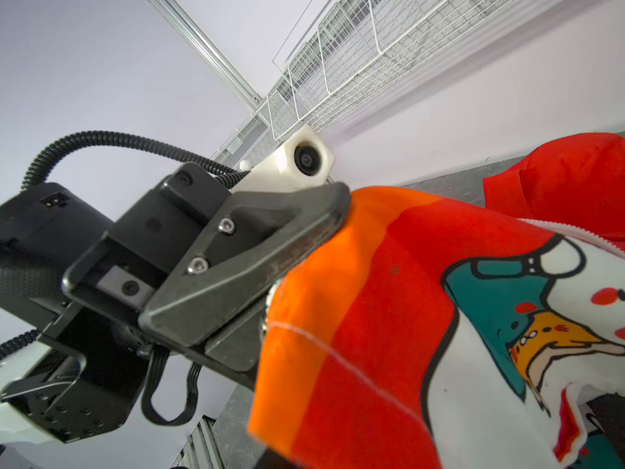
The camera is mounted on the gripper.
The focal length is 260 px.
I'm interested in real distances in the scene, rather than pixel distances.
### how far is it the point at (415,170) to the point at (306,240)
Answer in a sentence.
The segment joining the point at (415,170) and the point at (306,240) has a length of 67.4 cm.

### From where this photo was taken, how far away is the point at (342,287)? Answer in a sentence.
The image puts the point at (342,287) at a depth of 6.5 cm.

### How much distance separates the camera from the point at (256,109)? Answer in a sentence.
The camera depth at the point at (256,109) is 79.7 cm.

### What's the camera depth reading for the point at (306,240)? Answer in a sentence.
The point at (306,240) has a depth from the camera of 7.7 cm.

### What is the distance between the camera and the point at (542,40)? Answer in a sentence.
The z-distance from the camera to the point at (542,40) is 35.2 cm.

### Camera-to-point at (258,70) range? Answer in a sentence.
The point at (258,70) is at a depth of 71.9 cm.

